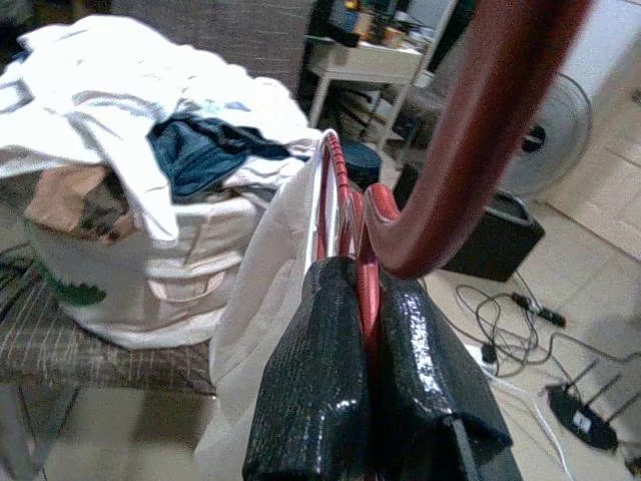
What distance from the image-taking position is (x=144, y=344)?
589mm

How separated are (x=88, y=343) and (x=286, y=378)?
24.48 inches

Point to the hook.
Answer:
(481, 129)

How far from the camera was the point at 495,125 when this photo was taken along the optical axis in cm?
4.6

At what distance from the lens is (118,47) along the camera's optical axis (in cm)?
49.7

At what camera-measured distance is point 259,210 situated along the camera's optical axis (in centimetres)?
51.8

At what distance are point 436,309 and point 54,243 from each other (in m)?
0.531

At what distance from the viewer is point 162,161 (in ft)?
1.438

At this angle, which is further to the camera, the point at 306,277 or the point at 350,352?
the point at 306,277

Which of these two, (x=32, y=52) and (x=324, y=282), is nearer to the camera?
(x=324, y=282)

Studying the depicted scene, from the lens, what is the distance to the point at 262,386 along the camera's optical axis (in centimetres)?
6.3

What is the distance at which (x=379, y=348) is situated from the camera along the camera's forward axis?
6.7cm

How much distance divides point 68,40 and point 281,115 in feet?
0.876

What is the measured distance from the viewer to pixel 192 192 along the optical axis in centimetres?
45.2

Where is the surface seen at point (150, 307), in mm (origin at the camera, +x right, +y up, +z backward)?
(-231, -89, -546)

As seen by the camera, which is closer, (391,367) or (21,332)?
(391,367)

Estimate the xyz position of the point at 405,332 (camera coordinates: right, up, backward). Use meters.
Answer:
(0.013, -0.014, -0.063)

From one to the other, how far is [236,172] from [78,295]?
27.6 cm
